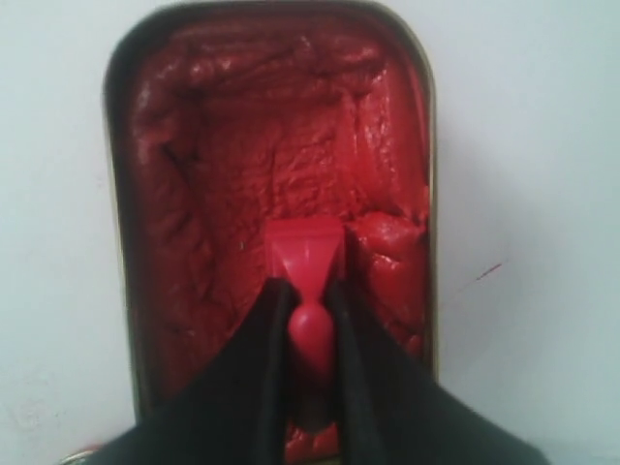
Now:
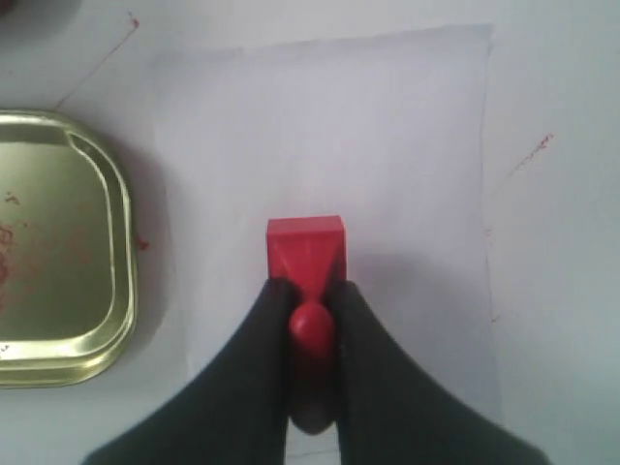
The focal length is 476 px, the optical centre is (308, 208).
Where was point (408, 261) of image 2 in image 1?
out of view
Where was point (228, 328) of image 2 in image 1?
out of view
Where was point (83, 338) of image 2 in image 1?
out of view
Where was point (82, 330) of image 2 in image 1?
out of view
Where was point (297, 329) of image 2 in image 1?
moved
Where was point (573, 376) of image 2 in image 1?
out of view
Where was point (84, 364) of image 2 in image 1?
out of view
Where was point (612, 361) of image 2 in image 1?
out of view
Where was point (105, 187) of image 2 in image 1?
out of view
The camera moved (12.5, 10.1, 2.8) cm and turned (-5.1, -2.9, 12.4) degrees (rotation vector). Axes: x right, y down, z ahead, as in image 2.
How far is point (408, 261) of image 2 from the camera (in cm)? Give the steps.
In image 1: out of view, so can't triangulate
Depth by eye: about 16.3 cm
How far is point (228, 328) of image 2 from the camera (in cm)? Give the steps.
In image 1: out of view, so can't triangulate
Depth by eye: about 16.2 cm
